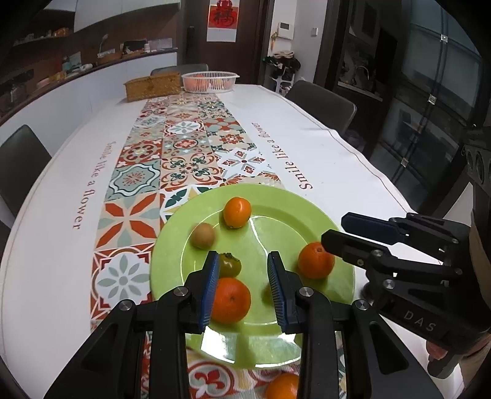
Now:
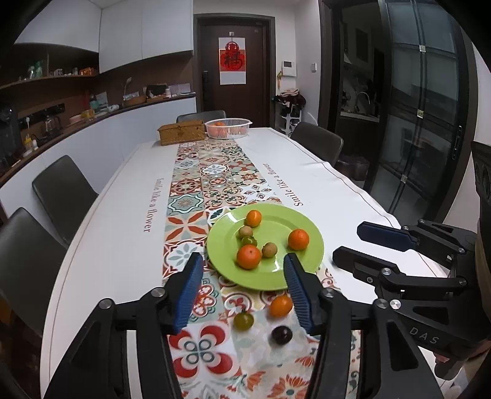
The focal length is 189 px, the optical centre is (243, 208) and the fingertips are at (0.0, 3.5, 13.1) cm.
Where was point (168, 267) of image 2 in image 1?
[98, 299]
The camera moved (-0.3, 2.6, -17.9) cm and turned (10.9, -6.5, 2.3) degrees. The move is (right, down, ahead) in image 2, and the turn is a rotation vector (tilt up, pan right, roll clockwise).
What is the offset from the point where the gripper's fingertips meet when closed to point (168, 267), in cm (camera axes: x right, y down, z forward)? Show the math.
In image 1: (98, 299)
Lens distortion: too large to triangulate
Depth by eye ≈ 31.8 cm
Right of the camera ≈ -13.8 cm
Down from the camera ≈ 10.9 cm
From the fingertips = (right, down, depth) - fingertips = (-13.8, 10.9, 31.8) - (0.0, 3.5, 13.1) = (-13.8, 7.4, 18.7) cm
Is that point where the fingertips would close? no
